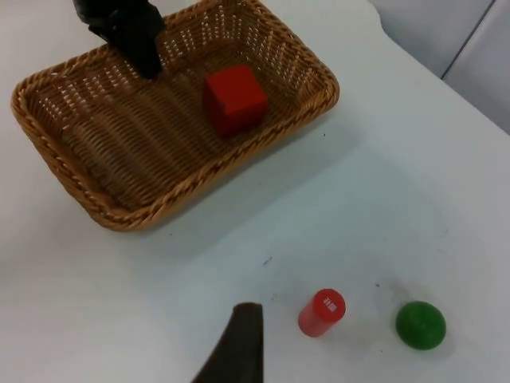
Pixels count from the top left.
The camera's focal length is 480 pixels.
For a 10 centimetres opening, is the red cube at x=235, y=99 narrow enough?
Yes.
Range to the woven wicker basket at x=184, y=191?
43.7 centimetres.
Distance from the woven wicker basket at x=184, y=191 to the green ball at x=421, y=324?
24.1 centimetres.
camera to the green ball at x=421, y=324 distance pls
43.0 centimetres.
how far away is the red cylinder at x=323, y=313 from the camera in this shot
39.9 centimetres.
